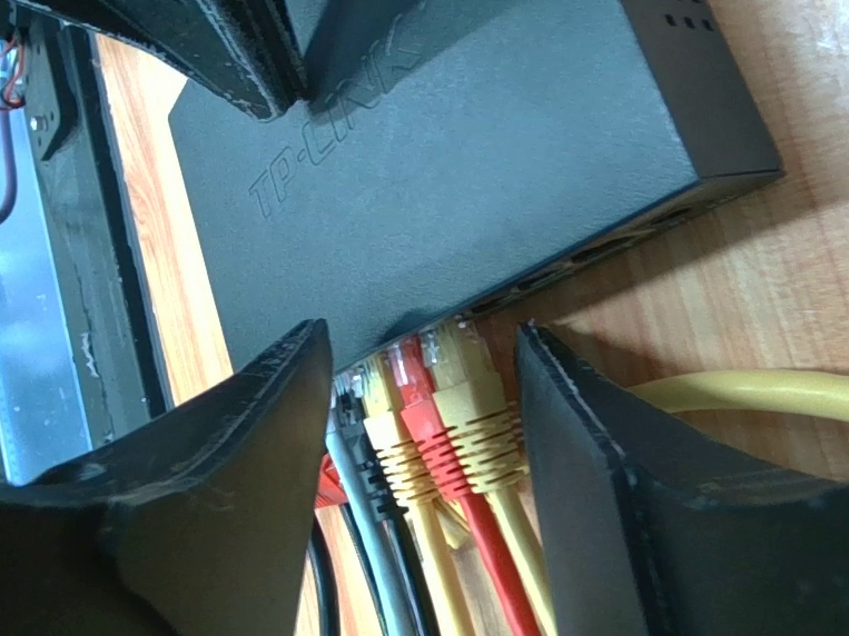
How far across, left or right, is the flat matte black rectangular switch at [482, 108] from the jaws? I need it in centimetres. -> About 0.9 cm to the right, I think.
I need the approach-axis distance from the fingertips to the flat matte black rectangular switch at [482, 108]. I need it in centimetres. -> Looks like 1.4 cm.
